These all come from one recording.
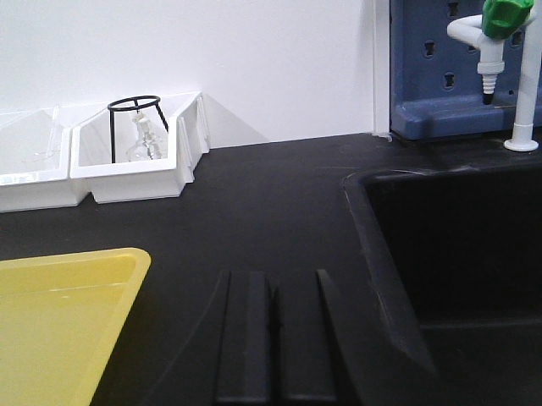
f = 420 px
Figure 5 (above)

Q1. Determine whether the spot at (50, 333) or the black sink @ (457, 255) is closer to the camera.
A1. Going with the spot at (50, 333).

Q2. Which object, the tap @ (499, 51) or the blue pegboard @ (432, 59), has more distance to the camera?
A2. The farther one is the blue pegboard.

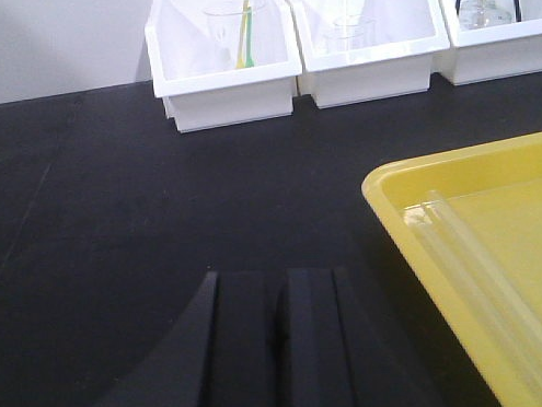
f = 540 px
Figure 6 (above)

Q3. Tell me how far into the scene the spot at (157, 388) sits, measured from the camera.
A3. The depth is 3.0 in.

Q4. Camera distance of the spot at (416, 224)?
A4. About 15.9 in from the camera.

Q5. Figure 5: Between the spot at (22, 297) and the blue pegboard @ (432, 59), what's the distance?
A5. About 26.9 in apart.

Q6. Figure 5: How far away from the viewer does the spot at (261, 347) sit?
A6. It's 3.2 in away.

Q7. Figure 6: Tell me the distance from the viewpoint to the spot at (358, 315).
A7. The spot at (358, 315) sits about 3.8 in away.

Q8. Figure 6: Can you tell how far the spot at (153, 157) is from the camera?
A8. That's 22.0 in.

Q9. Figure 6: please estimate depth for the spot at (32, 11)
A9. Approximately 27.7 in.

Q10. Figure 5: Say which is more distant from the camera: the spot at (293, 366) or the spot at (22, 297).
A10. Probably the spot at (22, 297).

